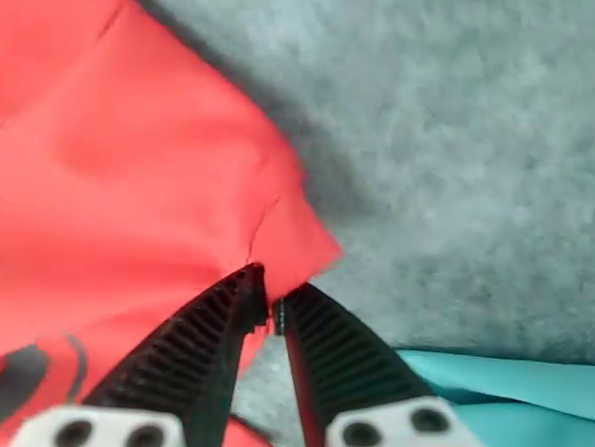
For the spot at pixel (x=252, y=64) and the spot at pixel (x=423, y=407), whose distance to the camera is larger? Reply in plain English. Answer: The spot at pixel (x=252, y=64) is the farther one.
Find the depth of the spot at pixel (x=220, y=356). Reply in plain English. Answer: Maybe 0.098 m.
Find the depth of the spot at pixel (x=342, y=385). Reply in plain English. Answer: It's 0.091 m away.
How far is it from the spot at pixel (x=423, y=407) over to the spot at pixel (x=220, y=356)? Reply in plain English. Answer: About 0.044 m, straight-line.
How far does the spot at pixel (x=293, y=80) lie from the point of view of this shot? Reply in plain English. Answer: Its depth is about 0.111 m.
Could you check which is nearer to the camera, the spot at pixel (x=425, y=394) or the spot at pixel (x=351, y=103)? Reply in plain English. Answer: The spot at pixel (x=425, y=394) is the nearer one.
